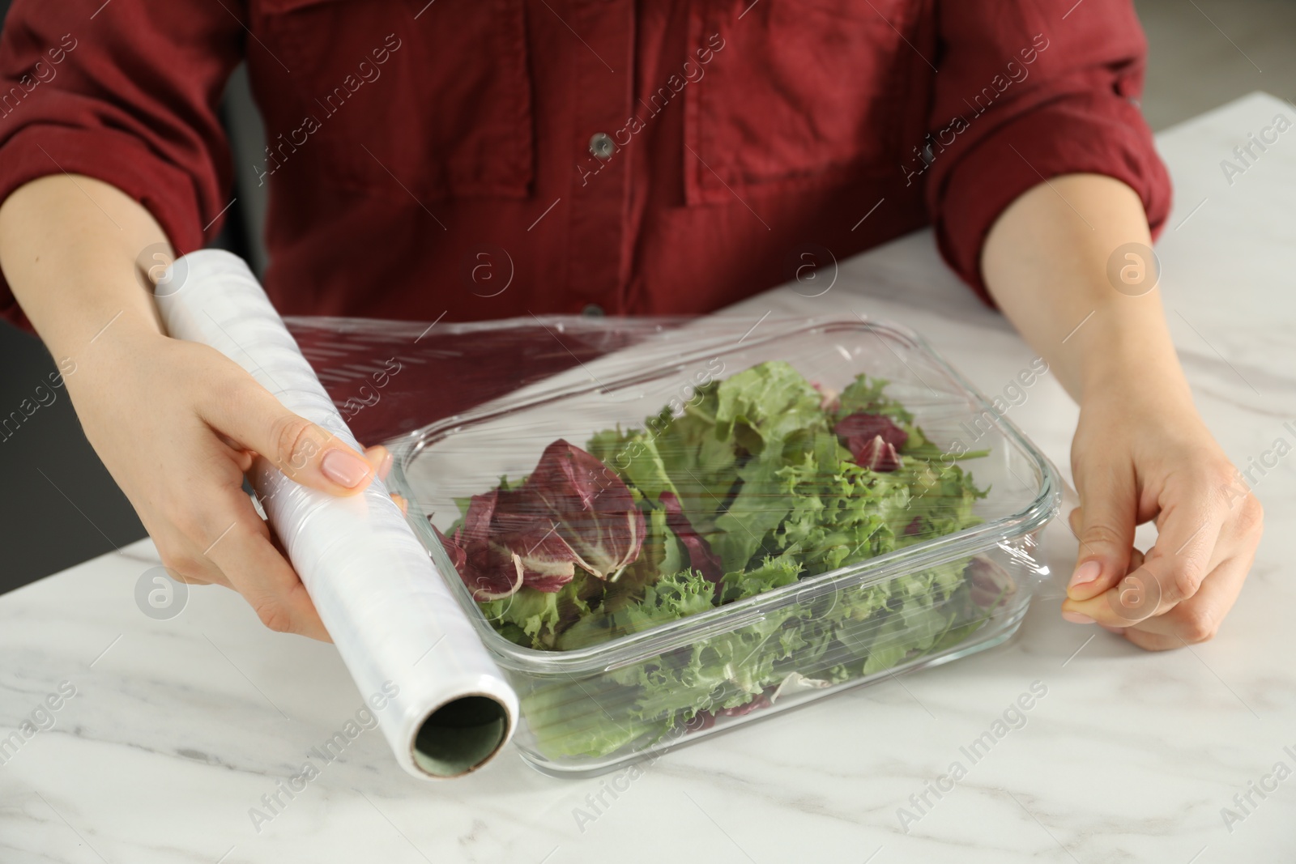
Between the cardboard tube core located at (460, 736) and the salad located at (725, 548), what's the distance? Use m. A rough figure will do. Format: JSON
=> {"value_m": 0.11}
